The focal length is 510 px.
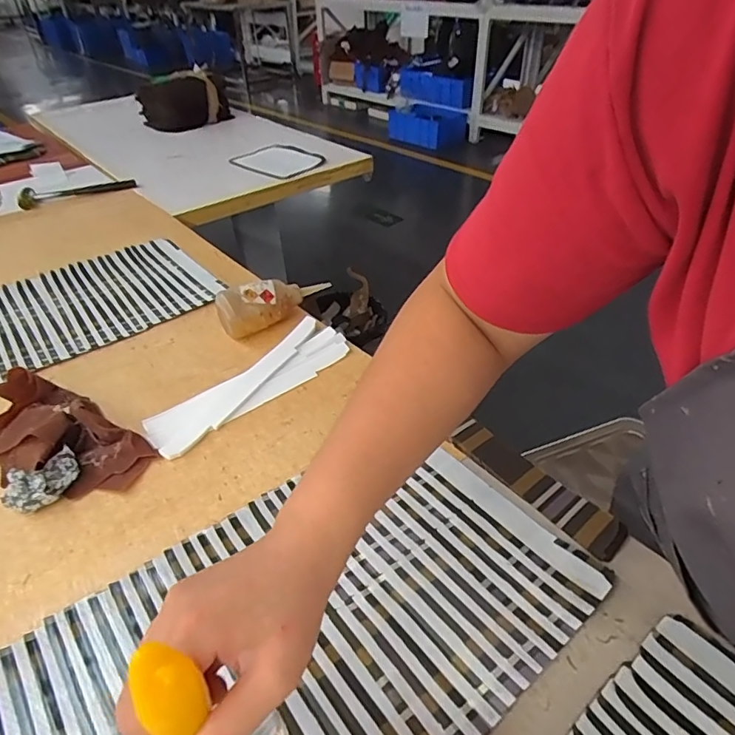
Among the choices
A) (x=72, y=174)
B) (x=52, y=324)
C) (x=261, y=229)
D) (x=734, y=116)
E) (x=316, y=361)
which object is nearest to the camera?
(x=734, y=116)

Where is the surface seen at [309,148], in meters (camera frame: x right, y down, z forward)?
(-0.140, -0.528, 1.231)

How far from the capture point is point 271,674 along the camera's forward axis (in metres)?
0.23

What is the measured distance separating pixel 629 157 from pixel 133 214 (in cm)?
105.0

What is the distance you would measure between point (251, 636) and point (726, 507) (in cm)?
20.8

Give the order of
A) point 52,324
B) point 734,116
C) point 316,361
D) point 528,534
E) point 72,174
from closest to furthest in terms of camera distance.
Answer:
point 734,116 → point 528,534 → point 316,361 → point 52,324 → point 72,174

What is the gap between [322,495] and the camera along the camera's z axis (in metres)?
0.28

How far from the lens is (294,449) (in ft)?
1.79

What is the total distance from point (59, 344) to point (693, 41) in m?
0.75

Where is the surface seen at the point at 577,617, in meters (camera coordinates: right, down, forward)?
(0.162, 0.194, 0.396)

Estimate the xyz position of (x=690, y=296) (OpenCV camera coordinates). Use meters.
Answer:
(0.132, -0.029, 0.209)

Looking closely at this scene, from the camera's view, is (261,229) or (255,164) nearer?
(255,164)

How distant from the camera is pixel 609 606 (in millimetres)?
402

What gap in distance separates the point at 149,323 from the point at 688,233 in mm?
703

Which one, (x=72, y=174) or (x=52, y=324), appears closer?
(x=52, y=324)

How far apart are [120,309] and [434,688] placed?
0.65m

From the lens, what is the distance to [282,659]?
229 mm

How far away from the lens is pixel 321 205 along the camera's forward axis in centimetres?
280.2

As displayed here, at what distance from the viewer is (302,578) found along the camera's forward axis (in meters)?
0.25

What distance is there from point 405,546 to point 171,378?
36.9cm

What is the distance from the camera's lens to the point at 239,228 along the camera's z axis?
1357mm

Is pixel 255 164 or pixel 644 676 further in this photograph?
pixel 255 164

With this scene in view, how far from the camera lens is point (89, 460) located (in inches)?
20.99
